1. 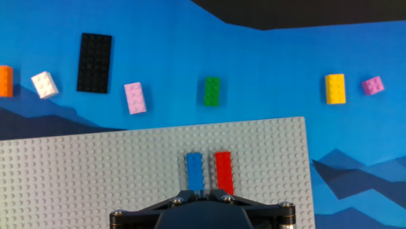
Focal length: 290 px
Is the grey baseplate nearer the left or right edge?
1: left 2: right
1
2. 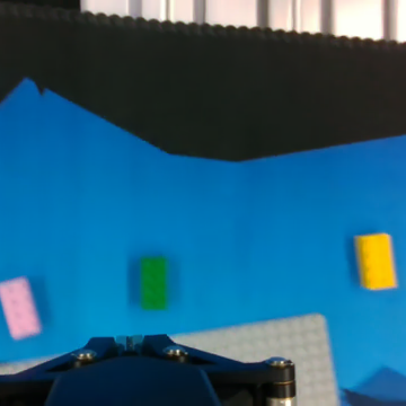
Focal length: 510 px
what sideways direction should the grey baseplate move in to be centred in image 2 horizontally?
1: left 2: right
1
